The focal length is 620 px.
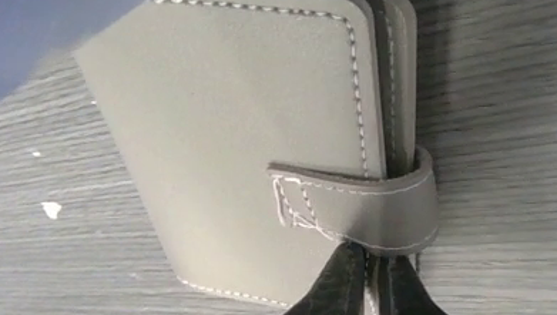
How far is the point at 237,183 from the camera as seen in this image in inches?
5.89

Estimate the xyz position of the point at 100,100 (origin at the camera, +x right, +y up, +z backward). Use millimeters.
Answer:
(-41, 13, -155)

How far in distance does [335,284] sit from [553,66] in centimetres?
5.8

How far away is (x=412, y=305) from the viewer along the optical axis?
0.097m

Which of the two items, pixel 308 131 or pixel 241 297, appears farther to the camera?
pixel 241 297

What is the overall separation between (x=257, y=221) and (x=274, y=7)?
0.201 feet

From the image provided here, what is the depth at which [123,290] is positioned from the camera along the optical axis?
25.1cm

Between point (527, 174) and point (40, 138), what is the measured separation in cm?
15.4

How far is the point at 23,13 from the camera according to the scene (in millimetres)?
87

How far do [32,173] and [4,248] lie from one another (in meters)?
0.066

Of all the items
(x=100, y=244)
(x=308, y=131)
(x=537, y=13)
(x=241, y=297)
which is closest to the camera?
(x=537, y=13)

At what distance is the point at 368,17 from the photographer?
104 mm

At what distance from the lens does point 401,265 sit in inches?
4.69

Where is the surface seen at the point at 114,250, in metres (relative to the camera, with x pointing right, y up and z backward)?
(-0.058, -0.034, -0.235)

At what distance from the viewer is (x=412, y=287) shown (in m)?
0.106

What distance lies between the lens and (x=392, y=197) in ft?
0.412

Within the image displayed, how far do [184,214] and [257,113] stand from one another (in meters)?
0.051

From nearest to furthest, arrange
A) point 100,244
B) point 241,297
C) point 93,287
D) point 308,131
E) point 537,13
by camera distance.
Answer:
point 537,13
point 308,131
point 241,297
point 100,244
point 93,287

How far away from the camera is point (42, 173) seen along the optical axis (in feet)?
0.735

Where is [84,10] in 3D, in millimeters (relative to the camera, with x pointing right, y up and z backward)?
(-29, 22, -101)

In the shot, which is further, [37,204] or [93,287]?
[93,287]

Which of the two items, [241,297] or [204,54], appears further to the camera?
[241,297]

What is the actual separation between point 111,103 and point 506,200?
3.73 inches
